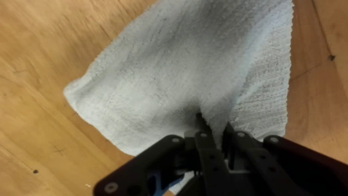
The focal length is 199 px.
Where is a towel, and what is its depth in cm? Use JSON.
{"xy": [152, 79], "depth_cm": 15.7}
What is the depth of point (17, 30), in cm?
15.6
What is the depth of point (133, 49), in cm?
15.1
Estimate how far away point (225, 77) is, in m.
0.146
